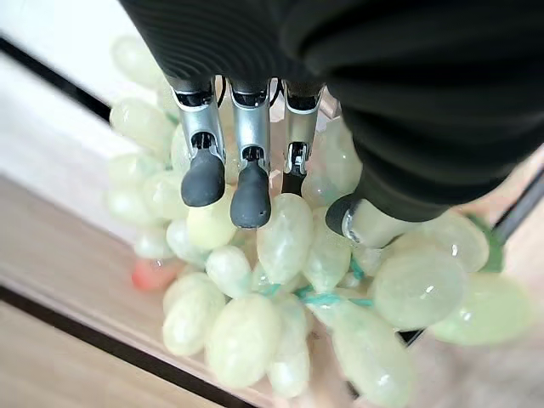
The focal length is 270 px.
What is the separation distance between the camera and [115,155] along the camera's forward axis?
14.2cm

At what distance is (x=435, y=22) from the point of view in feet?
0.098

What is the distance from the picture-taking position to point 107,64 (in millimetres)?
127

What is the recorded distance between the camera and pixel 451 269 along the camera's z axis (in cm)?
6.8

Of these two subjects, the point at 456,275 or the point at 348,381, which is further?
the point at 348,381

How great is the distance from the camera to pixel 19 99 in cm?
12.6

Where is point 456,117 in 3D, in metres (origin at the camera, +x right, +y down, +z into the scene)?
(0.024, -0.014, 0.036)

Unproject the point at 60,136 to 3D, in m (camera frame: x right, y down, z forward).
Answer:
(-0.110, -0.042, 0.136)

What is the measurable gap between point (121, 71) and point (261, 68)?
4.38 inches

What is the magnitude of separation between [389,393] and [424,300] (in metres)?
0.030

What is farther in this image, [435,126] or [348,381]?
[348,381]

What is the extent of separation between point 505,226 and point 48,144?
225 millimetres

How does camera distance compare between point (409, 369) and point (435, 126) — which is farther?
point (409, 369)

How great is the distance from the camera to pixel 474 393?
0.091 m

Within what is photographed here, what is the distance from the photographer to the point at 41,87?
0.127 m

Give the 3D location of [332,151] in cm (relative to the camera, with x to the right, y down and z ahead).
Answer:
(2.1, -2.6, 10.3)

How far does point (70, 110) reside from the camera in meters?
0.133

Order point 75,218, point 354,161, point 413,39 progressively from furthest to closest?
point 75,218 → point 354,161 → point 413,39

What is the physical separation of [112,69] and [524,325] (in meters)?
0.199

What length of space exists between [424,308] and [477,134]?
0.156 feet

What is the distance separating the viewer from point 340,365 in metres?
0.094

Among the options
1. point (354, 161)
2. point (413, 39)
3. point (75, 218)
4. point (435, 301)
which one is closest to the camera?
point (413, 39)

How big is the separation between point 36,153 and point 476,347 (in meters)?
0.215
